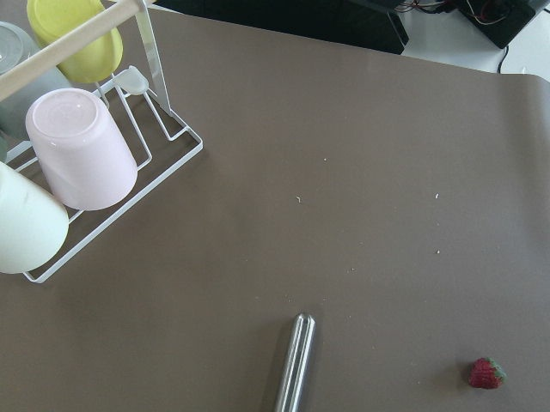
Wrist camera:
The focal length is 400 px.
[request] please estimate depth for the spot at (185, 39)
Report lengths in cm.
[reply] Around 51.4 centimetres.
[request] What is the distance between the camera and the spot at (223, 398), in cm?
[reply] Roughly 39.6 centimetres from the viewpoint.
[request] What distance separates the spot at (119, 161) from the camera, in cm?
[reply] 32.8 centimetres.
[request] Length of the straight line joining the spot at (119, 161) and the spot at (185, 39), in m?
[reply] ~0.259 metres
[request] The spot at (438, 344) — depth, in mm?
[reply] It's roughly 444 millimetres from the lens.
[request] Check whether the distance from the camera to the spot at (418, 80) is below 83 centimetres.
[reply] Yes
